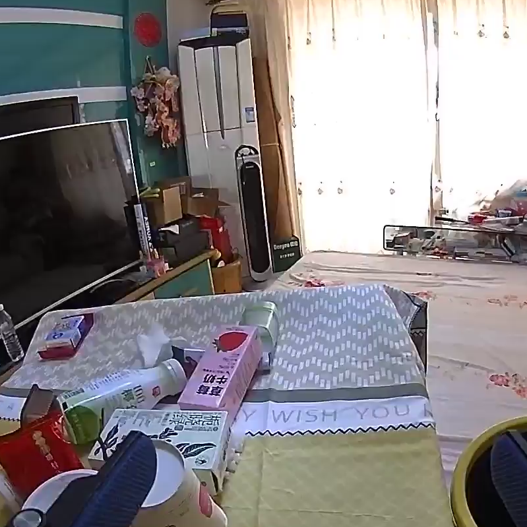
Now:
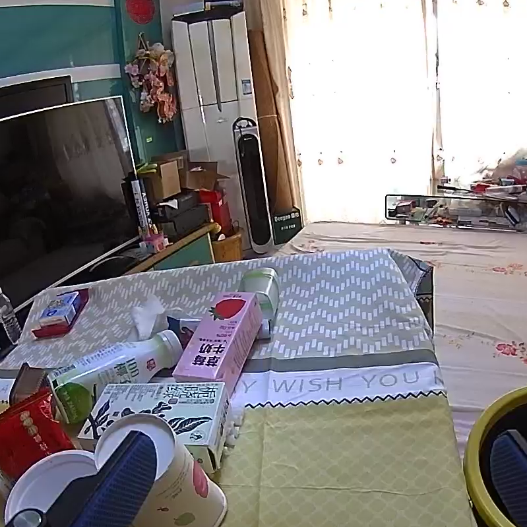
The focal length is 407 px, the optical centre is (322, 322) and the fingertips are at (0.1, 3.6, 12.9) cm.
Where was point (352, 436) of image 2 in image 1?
[345, 465]
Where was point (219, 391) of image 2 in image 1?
[222, 419]
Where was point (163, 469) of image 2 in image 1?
[170, 487]
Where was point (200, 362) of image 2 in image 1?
[203, 391]
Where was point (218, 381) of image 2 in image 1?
[221, 410]
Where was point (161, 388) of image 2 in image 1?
[168, 414]
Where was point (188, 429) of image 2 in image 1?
[194, 453]
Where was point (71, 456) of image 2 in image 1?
[80, 473]
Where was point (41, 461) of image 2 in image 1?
[51, 478]
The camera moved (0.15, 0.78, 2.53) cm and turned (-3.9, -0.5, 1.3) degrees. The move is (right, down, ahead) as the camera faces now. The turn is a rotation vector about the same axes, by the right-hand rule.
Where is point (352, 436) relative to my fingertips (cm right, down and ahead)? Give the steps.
Same point in image 1: (345, 465)
Lens distortion: small
Corrected for the turn = (345, 465) rotated by (3.9, 0.5, -1.3) degrees = (351, 434)
Disparity in y = 434 − 436 = -2 px, too small to triangulate
Estimated depth ≈ 32.5 cm
Right of the camera ≈ 2.5 cm
Down from the camera ≈ 9.4 cm
From the fingertips = (right, down, depth) − fingertips = (2.5, 9.4, 32.5) − (0.1, 3.6, 12.9) = (2.4, 5.8, 19.6) cm
If I closed now, would that point be between the fingertips? no
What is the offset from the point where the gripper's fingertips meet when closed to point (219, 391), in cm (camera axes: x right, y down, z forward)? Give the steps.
Same point in image 1: (222, 419)
Lens distortion: too large to triangulate
Estimated depth ≈ 31.9 cm
Right of the camera ≈ -8.3 cm
Down from the camera ≈ 5.6 cm
From the fingertips = (right, down, depth) − fingertips = (-8.3, 5.6, 31.9) − (0.1, 3.6, 12.9) = (-8.4, 2.0, 19.0) cm
If I closed now, would that point be between the fingertips? no
